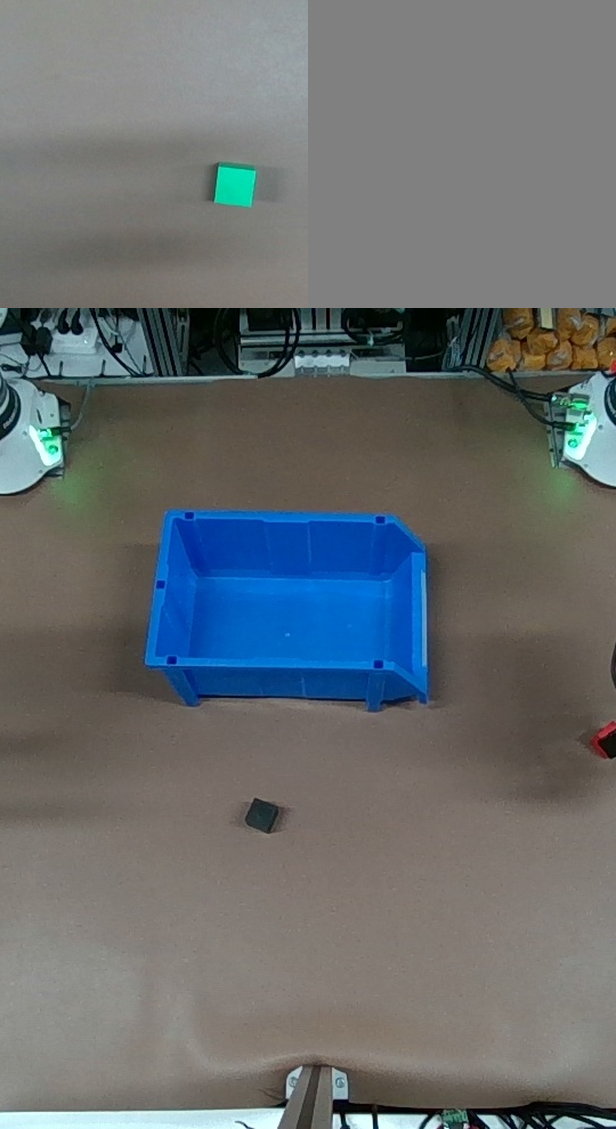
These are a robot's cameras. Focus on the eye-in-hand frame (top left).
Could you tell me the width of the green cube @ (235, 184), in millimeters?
That'd be about 38 millimeters.
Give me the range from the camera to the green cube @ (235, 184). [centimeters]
46 centimeters.
